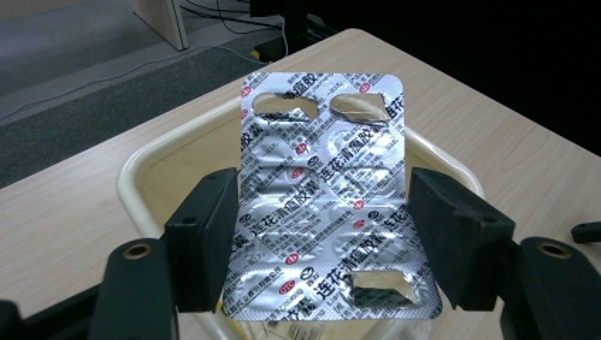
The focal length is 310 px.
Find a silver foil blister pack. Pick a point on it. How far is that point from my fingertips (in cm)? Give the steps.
Where the fingertips would meet: at (326, 190), depth: about 11.4 cm
Silver foil blister pack: at (328, 262), depth: about 8.9 cm
Forward = object depth - fingertip depth = 8.9 - 11.4 = -2.5 cm
Right of the fingertips: about -0.2 cm
Down from the fingertips: about 1.9 cm
Straight-line distance = sqrt(forward^2 + right^2 + down^2) = sqrt((-2.5)^2 + (-0.2)^2 + 1.9^2) = 3.1 cm
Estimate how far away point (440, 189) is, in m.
0.09
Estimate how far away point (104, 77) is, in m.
1.45
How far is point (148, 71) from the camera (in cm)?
149.9
